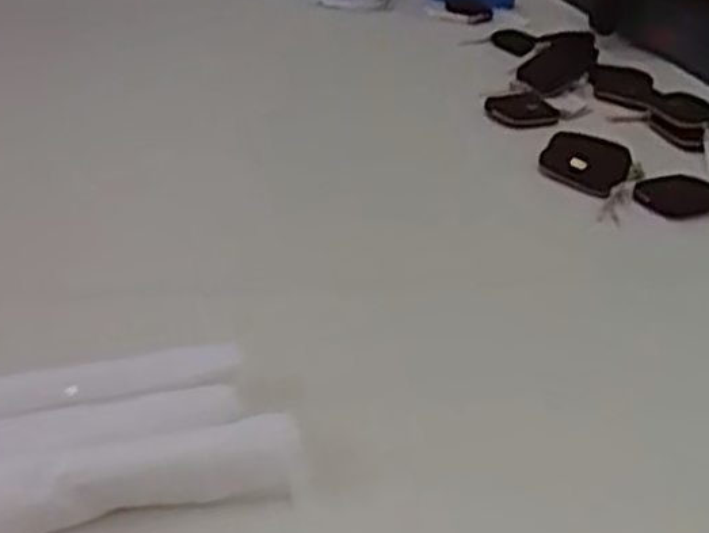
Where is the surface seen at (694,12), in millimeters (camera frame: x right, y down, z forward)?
(612, -462, 1777)

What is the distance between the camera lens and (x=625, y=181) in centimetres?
129.2

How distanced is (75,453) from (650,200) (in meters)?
0.893

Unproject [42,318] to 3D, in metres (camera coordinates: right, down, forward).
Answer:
(-0.642, 0.107, 1.865)

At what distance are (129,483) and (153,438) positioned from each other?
0.161ft

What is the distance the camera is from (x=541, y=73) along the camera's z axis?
5.328 feet

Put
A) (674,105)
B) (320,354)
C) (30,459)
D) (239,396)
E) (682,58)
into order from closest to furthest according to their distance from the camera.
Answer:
(30,459), (239,396), (320,354), (674,105), (682,58)

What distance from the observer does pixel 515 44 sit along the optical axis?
1.854 meters

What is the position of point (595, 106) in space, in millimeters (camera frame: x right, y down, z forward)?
(394, -265, 1596)

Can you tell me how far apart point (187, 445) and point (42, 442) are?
0.359ft

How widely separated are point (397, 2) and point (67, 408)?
145.9cm

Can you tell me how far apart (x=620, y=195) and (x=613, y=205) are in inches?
0.87

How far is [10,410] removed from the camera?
71.9cm

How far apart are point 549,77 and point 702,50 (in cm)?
38.5

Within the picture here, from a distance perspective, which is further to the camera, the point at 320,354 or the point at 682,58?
the point at 682,58

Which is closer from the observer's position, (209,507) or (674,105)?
(209,507)

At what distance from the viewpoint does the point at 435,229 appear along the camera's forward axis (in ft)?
4.526

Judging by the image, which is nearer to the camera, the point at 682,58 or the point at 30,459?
the point at 30,459

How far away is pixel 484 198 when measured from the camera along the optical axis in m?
1.354

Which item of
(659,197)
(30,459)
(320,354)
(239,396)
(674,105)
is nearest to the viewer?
(30,459)

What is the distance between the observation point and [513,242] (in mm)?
1268

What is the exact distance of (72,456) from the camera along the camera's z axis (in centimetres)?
66.1

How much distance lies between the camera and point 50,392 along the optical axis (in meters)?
0.734
